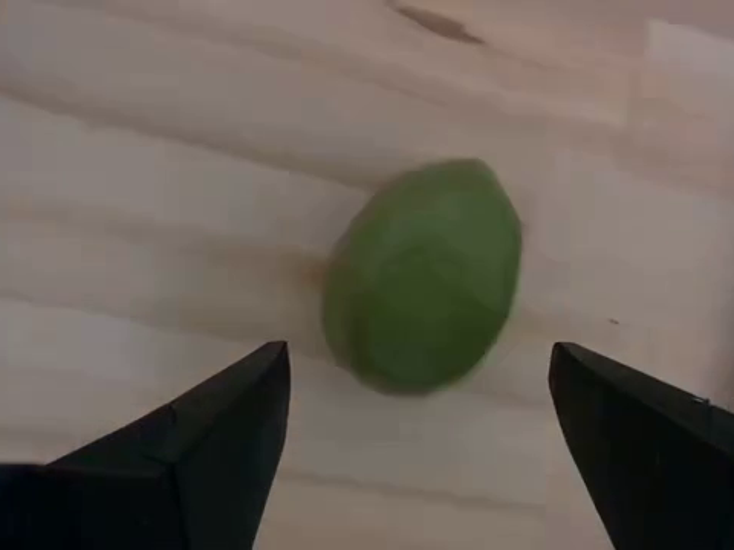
Given point (202, 25) and the dark green lime @ (422, 275), the farther one from the lens is point (202, 25).
The vector from the dark green lime @ (422, 275) to point (202, 25) has a length of 9.1 cm.
From the lens, point (210, 382) is about 8.4 cm away.
Depth-wise, point (86, 284) exceeds point (274, 463) by 4.0 cm.
